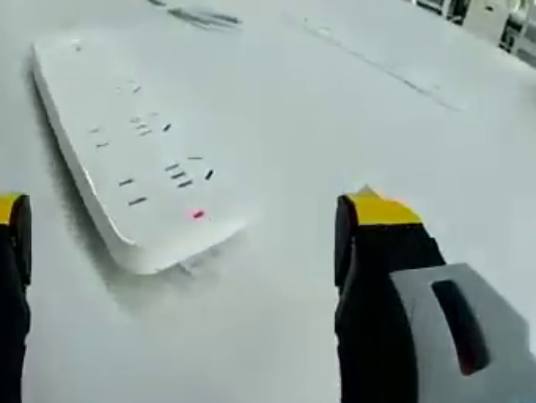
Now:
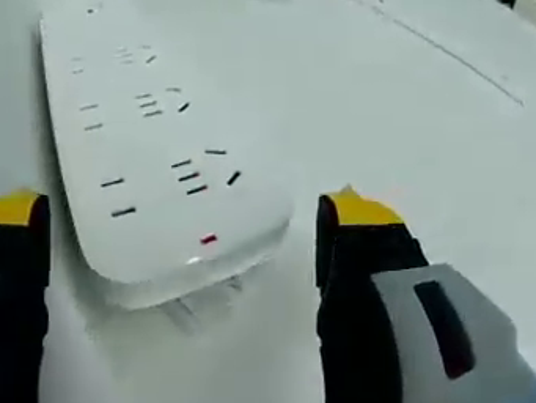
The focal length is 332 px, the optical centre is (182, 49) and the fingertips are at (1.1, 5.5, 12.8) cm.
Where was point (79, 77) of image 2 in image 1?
[84, 106]
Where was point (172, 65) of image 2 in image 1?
[152, 94]
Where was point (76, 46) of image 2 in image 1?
[75, 80]
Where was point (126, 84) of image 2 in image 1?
[120, 110]
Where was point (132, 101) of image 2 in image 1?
[129, 124]
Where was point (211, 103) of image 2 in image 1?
[190, 124]
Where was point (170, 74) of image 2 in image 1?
[152, 102]
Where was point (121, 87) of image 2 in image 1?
[117, 113]
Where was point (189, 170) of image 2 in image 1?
[178, 171]
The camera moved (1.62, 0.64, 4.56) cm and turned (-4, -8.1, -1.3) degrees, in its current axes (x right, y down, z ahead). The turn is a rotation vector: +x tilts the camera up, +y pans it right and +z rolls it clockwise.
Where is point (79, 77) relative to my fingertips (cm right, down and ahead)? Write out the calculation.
In image 1: (84, 106)
Lens distortion: small
With the camera's turn undone = (84, 106) rotated by (4, 8.1, 1.3) degrees = (133, 79)
Disparity in x = 133 - 79 = 54 px
Pixels from centre = 133 - 182 = -49 px
Depth = (focal length · move right - pixels from centre · move ahead) / disparity = (332 · 1.62 - (-49) · 4.56) / 54 = (537.84 - (-223.44)) / 54 = 761.28 / 54 = 14.1 cm
Right of the camera ≈ -4.5 cm
Down from the camera ≈ 1.3 cm
From the fingertips = (right, down, depth) - fingertips = (-4.5, 1.3, 14.1) - (1.1, 5.5, 12.8) = (-5.6, -4.2, 1.3) cm
Would closing now pinch that exact spot? no
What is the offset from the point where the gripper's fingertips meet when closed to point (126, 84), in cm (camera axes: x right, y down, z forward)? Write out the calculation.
In image 1: (120, 110)
Lens distortion: small
With the camera's turn undone = (120, 110) rotated by (4, 8.1, 1.3) degrees = (167, 85)
Disparity in x = 167 - 126 = 41 px
Pixels from centre = 167 - 182 = -15 px
Depth = (focal length · move right - pixels from centre · move ahead) / disparity = (332 · 1.62 - (-15) · 4.56) / 41 = (537.84 - (-68.4)) / 41 = 606.24 / 41 = 14.8 cm
Right of the camera = (x - centre x) · depth / focal length = (126 - 182) · 14.8 / 332 = -2.5 cm
Down from the camera = (y - centre y) · depth / focal length = (84 - 49) · 14.8 / 332 = 1.6 cm
From the fingertips = (right, down, depth) - fingertips = (-2.5, 1.6, 14.8) - (1.1, 5.5, 12.8) = (-3.6, -3.9, 2.0) cm
Would closing now pinch that exact spot? no
